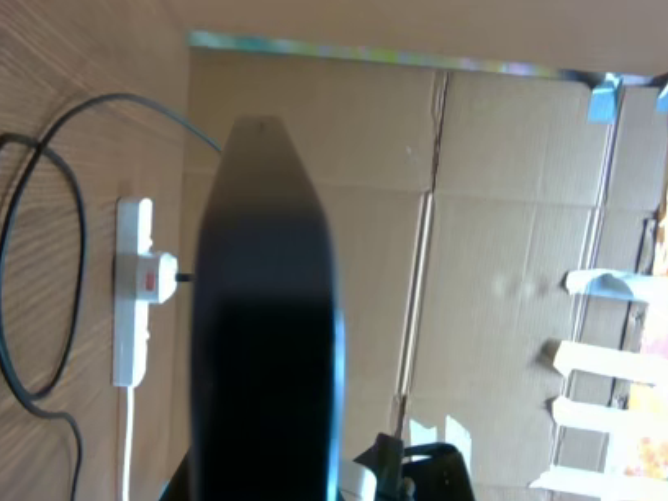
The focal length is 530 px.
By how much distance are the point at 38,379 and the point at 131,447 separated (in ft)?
1.085

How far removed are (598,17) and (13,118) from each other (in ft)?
2.275

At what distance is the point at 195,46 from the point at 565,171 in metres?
0.687

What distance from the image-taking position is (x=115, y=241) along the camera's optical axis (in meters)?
0.525

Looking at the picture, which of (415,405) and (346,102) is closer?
(346,102)

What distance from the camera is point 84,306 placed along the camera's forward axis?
440mm

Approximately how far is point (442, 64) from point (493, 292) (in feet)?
1.368

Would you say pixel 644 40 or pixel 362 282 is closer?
pixel 644 40

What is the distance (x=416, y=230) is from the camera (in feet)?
3.249

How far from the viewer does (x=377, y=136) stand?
3.151ft

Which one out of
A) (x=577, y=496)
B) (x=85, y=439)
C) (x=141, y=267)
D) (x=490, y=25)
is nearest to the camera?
(x=85, y=439)

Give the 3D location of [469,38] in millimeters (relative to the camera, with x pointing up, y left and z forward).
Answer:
(315, -197, 830)

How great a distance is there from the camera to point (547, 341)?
1.050m

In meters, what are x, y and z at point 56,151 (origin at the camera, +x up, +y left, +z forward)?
(0.072, 0.199, 0.360)

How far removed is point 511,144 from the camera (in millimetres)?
991

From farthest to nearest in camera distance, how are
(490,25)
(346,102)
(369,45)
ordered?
(346,102) → (369,45) → (490,25)

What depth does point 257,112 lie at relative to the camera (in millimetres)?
928

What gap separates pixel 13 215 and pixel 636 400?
45.05 inches

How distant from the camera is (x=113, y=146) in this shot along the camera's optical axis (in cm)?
49.9

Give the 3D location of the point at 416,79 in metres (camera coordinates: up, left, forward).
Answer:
(0.297, -0.139, 0.957)

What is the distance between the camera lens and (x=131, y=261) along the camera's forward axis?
52.8 centimetres

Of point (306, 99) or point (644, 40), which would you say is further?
point (306, 99)

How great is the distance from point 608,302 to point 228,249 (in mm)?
1121
